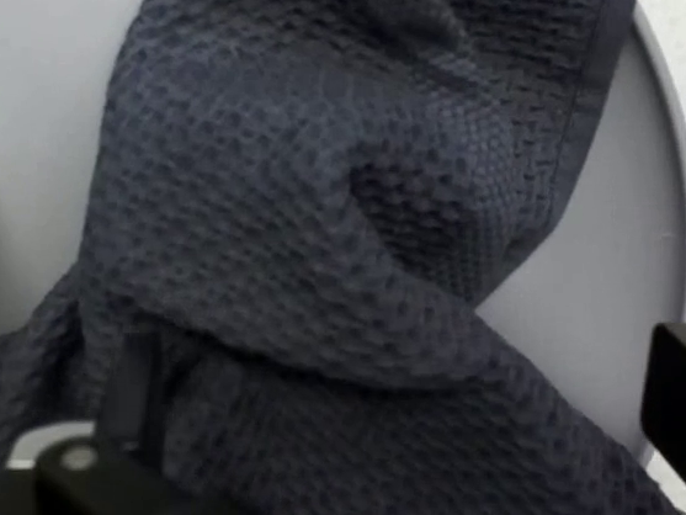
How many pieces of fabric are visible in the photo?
There is one piece of fabric visible.
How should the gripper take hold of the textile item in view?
It should pinch a raised fold of the fabric and lift it gently.
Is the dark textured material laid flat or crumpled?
It is crumpled, with loose folds and creases.
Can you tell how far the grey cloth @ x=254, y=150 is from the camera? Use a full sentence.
Relative to the camera, the grey cloth @ x=254, y=150 sits at a depth of 183 mm.
